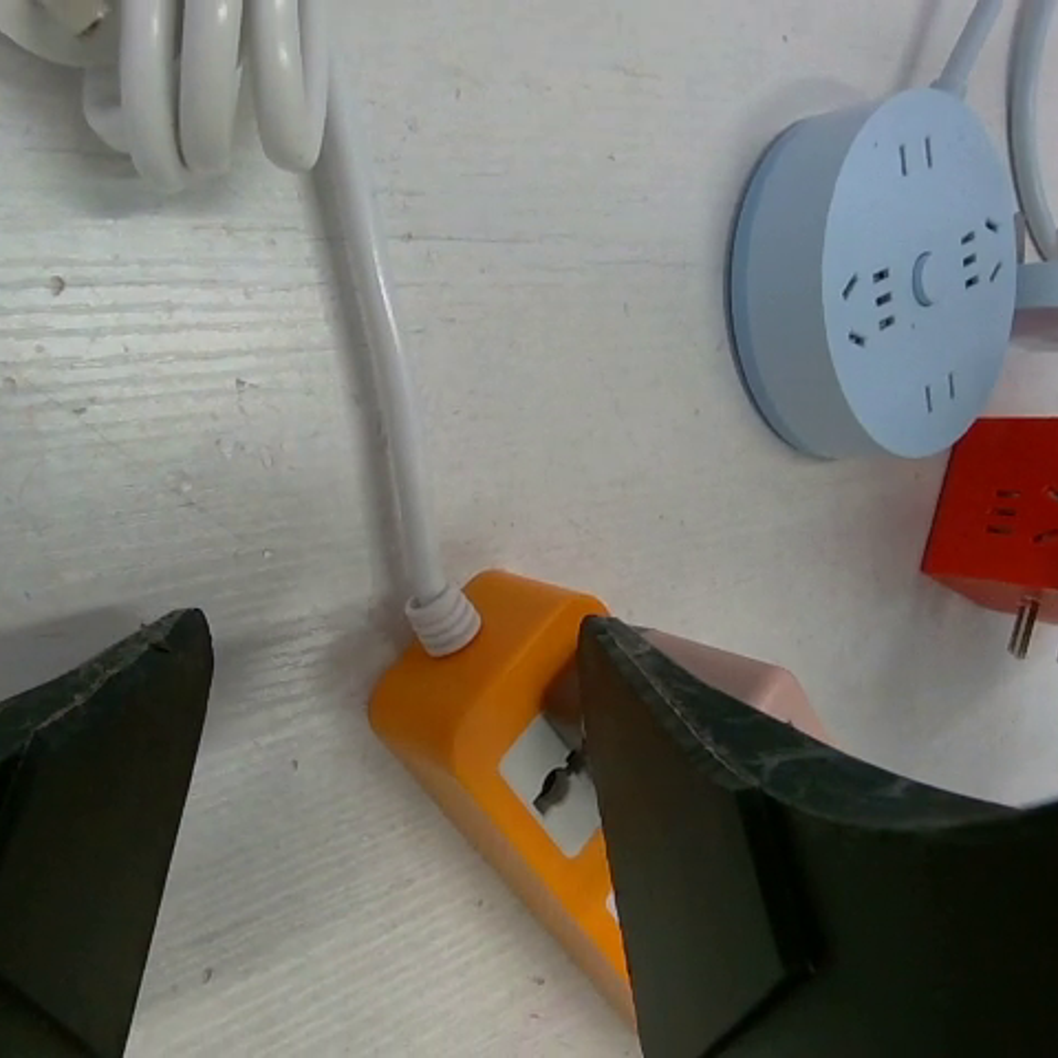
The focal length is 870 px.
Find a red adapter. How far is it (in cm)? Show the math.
Pixel: (1039, 494)
Edge pixels: (1032, 419), (1032, 629)
Size in the image = 629 − 419 = 210 px
Actual size ≈ 7.4 cm
Depth = focal length × actual size ÷ size in the image = 870 × 7.4 ÷ 210 = 30.7 cm
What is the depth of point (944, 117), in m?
0.234
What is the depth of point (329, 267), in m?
0.175
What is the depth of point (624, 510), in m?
0.226
